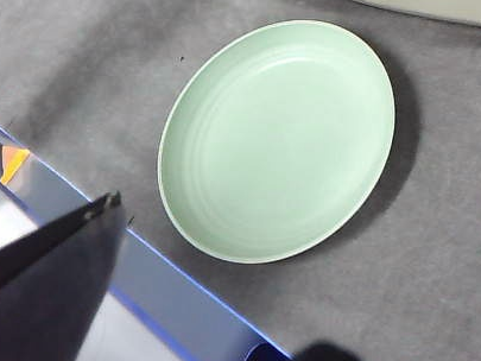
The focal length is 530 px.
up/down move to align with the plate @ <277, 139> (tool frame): down: 106 millimeters
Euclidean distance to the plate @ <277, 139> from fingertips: 286 millimeters
